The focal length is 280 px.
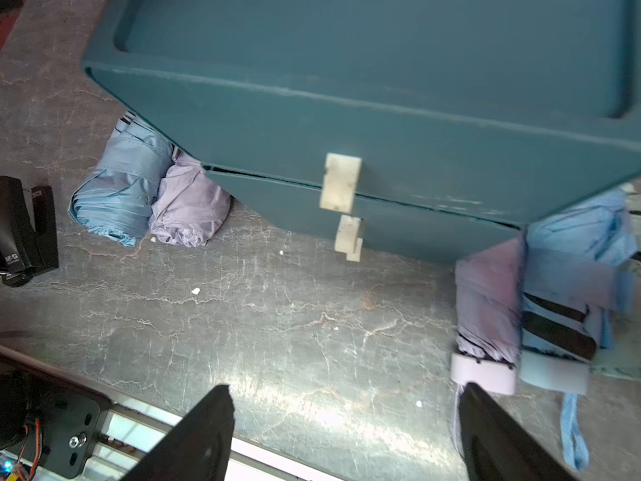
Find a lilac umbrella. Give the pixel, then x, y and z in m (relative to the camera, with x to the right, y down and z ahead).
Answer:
(488, 298), at (0.146, 0.047, 0.237)

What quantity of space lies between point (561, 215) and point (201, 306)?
13.76 inches

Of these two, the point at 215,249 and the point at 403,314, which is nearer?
the point at 403,314

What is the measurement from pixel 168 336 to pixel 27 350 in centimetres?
16.8

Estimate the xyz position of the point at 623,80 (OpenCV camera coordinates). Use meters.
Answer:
(0.086, -0.042, 0.074)

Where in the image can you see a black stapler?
[6,229]

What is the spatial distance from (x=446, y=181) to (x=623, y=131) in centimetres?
5.2

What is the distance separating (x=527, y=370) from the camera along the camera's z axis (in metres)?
0.22

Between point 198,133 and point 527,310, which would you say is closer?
point 198,133

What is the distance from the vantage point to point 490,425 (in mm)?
72

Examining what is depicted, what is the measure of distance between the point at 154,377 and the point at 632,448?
0.46 m

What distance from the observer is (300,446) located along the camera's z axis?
0.28 metres

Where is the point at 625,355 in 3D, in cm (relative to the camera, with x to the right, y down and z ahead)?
(24.0, 8.4, 20.6)

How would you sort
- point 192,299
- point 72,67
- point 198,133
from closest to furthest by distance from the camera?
point 198,133, point 192,299, point 72,67

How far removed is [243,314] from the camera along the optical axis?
0.31m

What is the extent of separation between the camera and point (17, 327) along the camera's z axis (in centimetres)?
35.3

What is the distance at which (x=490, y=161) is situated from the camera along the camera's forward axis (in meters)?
0.09

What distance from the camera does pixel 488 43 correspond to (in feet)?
0.28

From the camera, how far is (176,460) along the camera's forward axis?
2.73 inches
